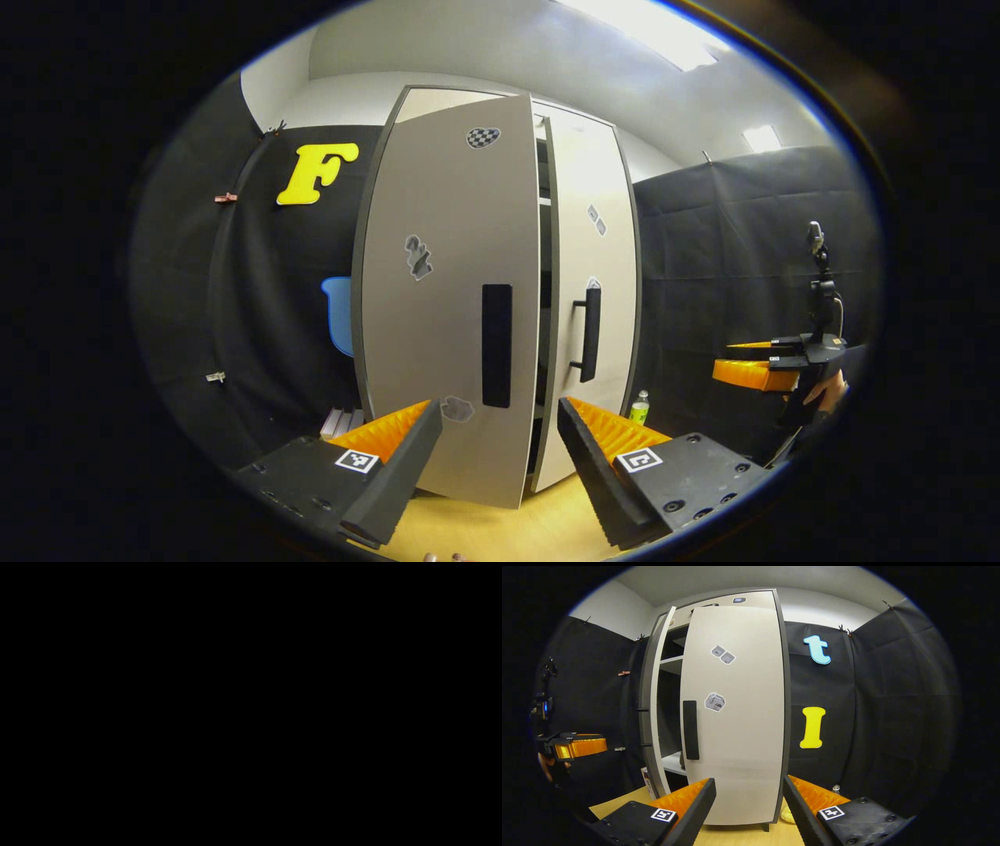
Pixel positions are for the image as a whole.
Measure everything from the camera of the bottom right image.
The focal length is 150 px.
Pixel (743,664) — depth?
[A] 16.9 cm [B] 33.2 cm
Answer:
B
Pixel (839,675) — depth?
[A] 93.2 cm [B] 63.9 cm [C] 43.9 cm
Answer:
A
Pixel (633,684) — depth?
[A] 182.9 cm [B] 338.9 cm [C] 98.7 cm
Answer:
C
Pixel (673,796) — depth?
[A] 8.6 cm [B] 14.7 cm [C] 5.0 cm [D] 2.9 cm
Answer:
A
Pixel (678,714) — depth?
[A] 691.5 cm [B] 317.6 cm [C] 67.0 cm [D] 145.9 cm
Answer:
C
Pixel (797,741) — depth?
[A] 167.9 cm [B] 94.6 cm [C] 30.1 cm [D] 53.4 cm
Answer:
B
What's the length of the vector from pixel (673,796) to pixel (633,684)?
[A] 494.3 cm [B] 261.5 cm [C] 138.4 cm [D] 934.2 cm
Answer:
C
Say the depth of pixel (846,621).
[A] 68.0 cm [B] 97.1 cm [C] 47.6 cm
Answer:
B
